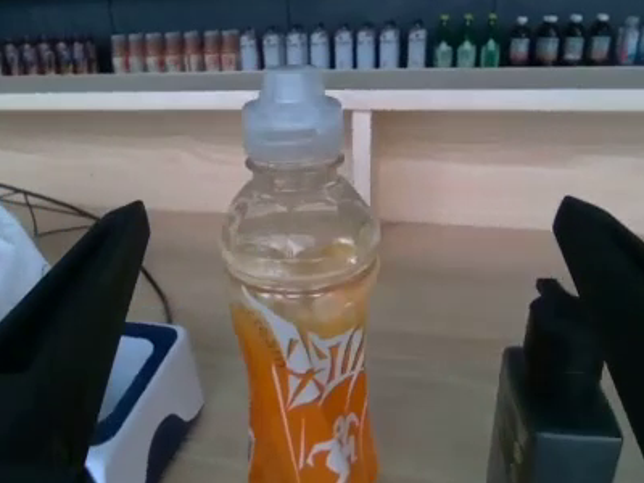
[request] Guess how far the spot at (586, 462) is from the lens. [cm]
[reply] 20.4
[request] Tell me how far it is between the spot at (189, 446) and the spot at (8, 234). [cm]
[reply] 20.0
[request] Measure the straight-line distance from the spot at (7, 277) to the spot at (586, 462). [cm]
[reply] 35.6
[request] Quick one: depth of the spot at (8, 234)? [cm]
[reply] 37.6
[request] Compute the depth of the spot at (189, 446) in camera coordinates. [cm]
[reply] 35.9
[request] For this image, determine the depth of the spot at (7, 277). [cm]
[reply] 35.4
